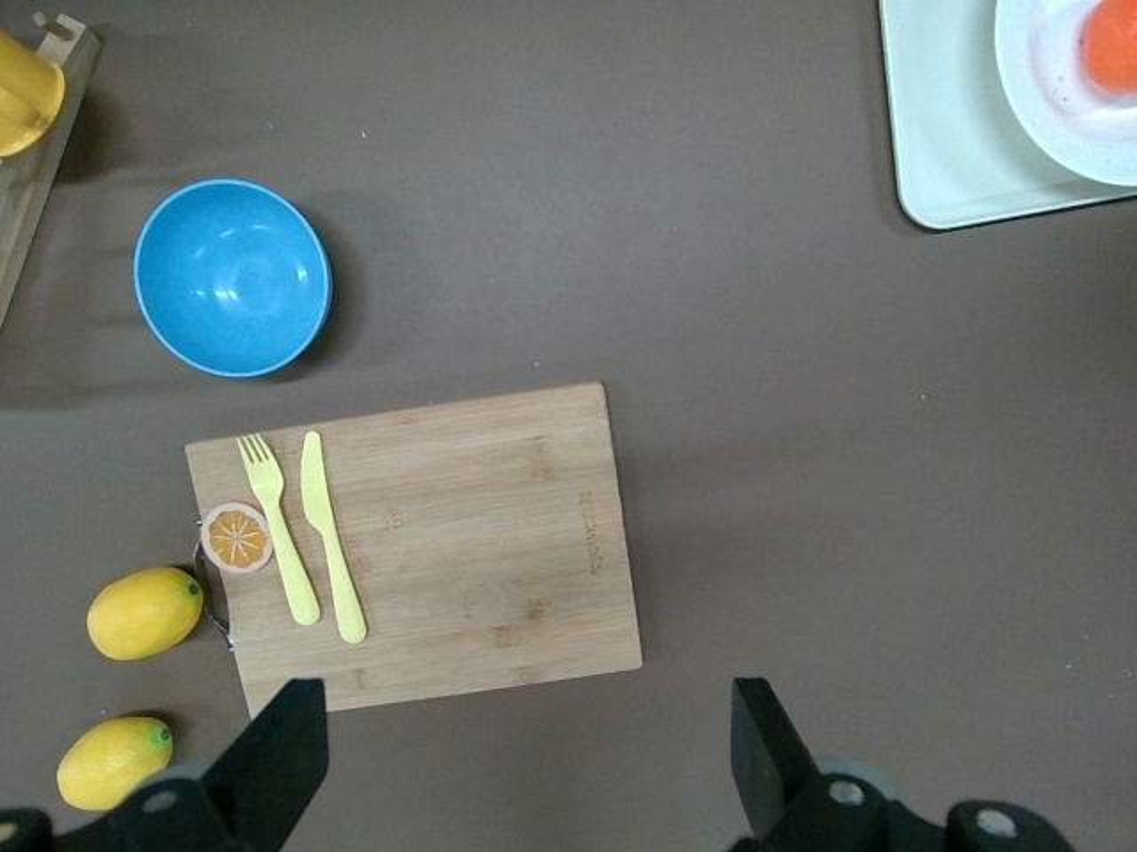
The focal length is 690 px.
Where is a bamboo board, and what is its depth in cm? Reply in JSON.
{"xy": [418, 544], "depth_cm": 54.6}
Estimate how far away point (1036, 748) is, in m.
0.591
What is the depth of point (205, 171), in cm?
51.3
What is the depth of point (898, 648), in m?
0.576
